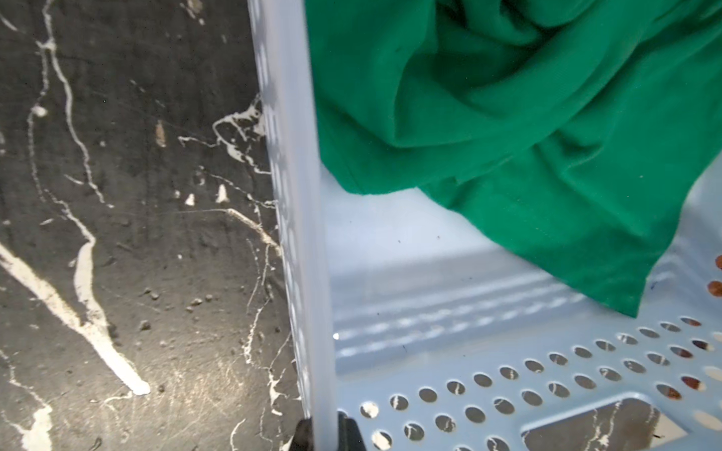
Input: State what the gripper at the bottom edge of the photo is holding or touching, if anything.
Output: The rim of the basket, it appears
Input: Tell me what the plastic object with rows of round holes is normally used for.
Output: It is normally used for holding or carrying things such as laundry.
Input: Tell me if the green t-shirt near x=513, y=95 is beyond 0.2 m from the camera. Reply YES or NO.
Output: NO
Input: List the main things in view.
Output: A pale blue plastic basket, a green cloth item inside it, a dark surface with white marble-like veins, and a bit of the dark gripper at the bottom edge.
